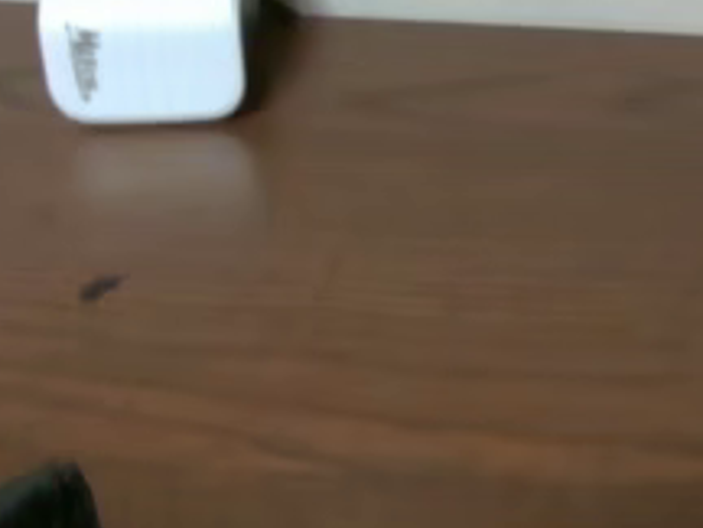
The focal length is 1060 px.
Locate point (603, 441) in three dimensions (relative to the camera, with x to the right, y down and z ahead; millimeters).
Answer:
(80, 56, 331)

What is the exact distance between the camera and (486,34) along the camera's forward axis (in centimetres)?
58.7

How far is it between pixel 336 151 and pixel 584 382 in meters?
0.19

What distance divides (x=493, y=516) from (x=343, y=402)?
6.9 centimetres

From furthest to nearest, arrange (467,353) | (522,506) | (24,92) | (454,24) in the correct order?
(454,24)
(24,92)
(467,353)
(522,506)

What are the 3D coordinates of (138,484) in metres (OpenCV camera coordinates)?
(-0.059, 0.064, 0.342)

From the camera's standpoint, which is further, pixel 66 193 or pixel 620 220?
pixel 66 193

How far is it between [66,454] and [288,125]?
0.21 metres

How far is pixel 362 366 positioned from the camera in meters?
0.37

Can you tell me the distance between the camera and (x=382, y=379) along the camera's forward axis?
1.202ft

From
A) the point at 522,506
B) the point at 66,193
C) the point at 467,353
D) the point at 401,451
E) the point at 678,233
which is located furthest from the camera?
the point at 66,193

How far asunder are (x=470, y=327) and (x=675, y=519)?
0.356ft

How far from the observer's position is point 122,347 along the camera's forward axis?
0.40 metres

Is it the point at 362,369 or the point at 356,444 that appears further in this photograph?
the point at 362,369

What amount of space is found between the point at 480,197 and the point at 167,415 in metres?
0.16

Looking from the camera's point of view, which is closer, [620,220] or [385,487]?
[385,487]

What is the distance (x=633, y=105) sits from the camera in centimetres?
50.7

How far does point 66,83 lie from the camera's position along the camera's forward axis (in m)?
0.51

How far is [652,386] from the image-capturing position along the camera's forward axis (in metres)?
0.35

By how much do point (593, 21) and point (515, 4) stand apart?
0.147 feet

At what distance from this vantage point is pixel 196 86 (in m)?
0.50

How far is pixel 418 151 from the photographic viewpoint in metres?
0.49

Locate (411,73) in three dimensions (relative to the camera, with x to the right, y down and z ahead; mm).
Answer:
(32, -99, 551)
